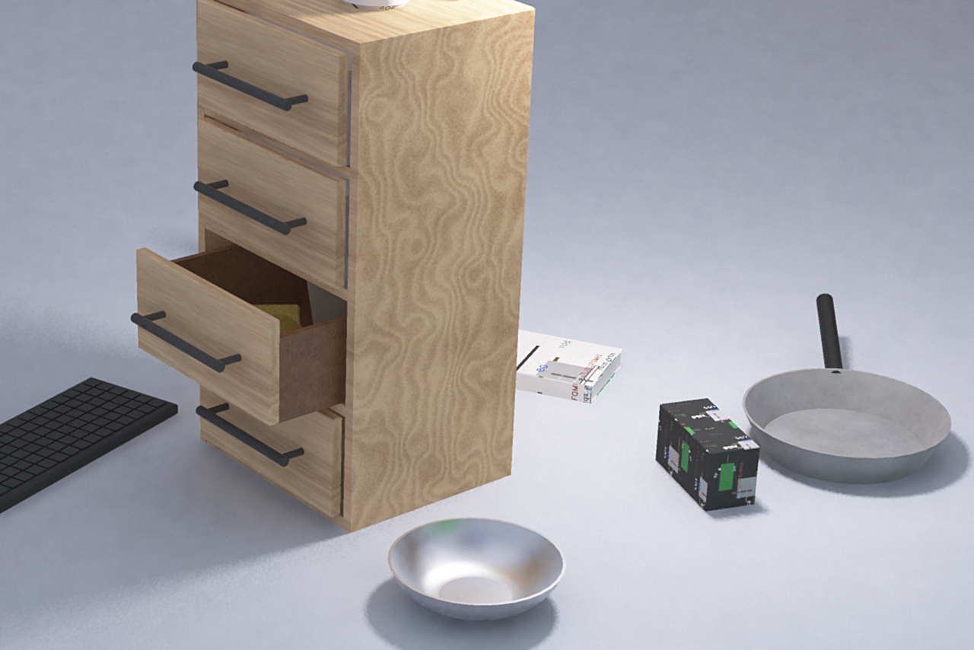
Prompt: depth of the pan @ [844, 418]
(Unit: meters)
Response: 2.71 m

Prompt: Please report the distance between the lens and the bowl @ [476, 567]. (Unit: meters)
Response: 2.34 m

Prompt: how far is it the bowl @ [476, 567] to the box @ [707, 454]
(Unit: meters)
Response: 0.30 m

Prompt: Compute the depth of the box @ [707, 454] in camera coordinates. (Unit: meters)
Response: 2.47 m

